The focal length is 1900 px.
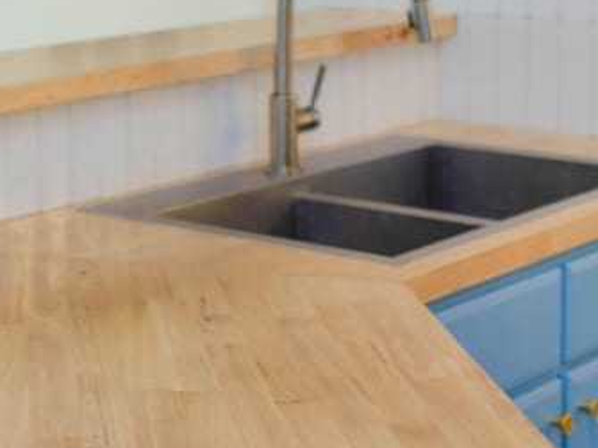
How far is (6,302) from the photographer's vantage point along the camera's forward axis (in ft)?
7.64

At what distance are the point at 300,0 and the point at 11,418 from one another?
2.14 meters

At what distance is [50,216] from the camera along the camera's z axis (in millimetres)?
2800

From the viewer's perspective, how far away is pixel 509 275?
2743mm

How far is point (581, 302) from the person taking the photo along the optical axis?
2890 mm

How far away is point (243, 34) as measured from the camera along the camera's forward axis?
3.30 metres

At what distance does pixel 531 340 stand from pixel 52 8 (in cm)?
386

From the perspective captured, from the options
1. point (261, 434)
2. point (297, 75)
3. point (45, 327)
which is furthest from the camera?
point (297, 75)

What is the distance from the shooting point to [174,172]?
120 inches

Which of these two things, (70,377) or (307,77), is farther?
(307,77)

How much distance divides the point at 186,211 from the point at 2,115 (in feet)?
1.19

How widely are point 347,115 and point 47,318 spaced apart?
130 cm

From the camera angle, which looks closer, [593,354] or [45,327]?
[45,327]

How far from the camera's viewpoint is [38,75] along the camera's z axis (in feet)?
9.05

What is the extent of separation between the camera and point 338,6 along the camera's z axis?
12.5 feet

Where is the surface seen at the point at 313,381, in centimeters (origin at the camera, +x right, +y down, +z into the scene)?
(2, 17, 201)

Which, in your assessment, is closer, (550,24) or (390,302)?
(390,302)

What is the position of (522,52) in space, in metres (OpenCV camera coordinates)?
(0.42, -0.32, 3.57)

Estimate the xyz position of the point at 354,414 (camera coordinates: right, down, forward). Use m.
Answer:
(0.06, 0.19, 1.89)

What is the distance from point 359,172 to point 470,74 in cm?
47

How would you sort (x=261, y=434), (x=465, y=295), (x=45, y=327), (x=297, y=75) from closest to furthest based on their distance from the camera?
(x=261, y=434)
(x=45, y=327)
(x=465, y=295)
(x=297, y=75)

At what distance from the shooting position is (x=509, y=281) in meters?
2.74

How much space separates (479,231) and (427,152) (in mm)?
685
